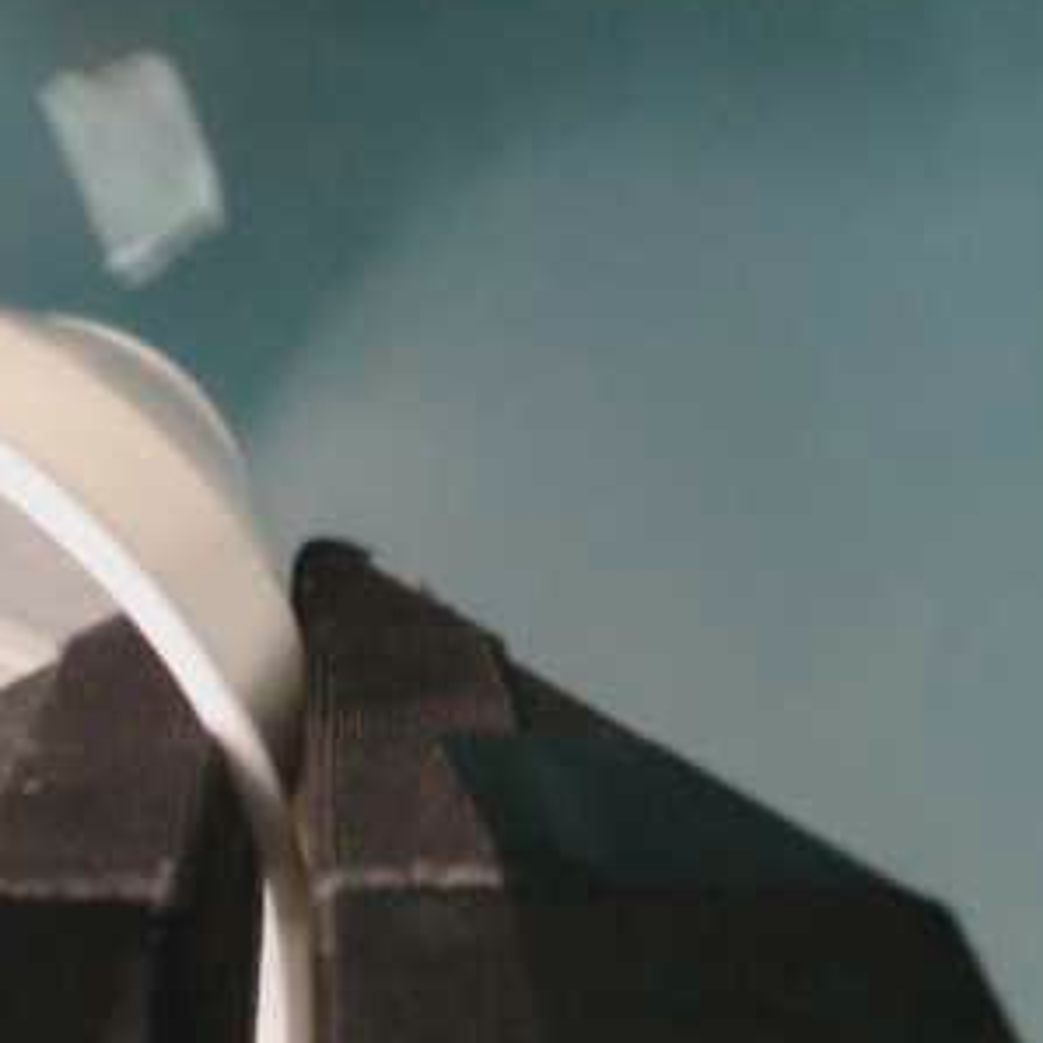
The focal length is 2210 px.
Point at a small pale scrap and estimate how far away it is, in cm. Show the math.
Position in the image: (127, 127)
Edges: (102, 67), (177, 252)
Apparent span = sqrt((177 - 102)^2 + (252 - 67)^2) = 200 px
Real span: about 1.8 cm
Distance from the camera = focal length * real span / apparent span = 2210 * 1.8 / 200 = 19.9 cm
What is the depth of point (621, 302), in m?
0.21
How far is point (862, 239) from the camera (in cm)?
20.7
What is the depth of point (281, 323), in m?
0.21
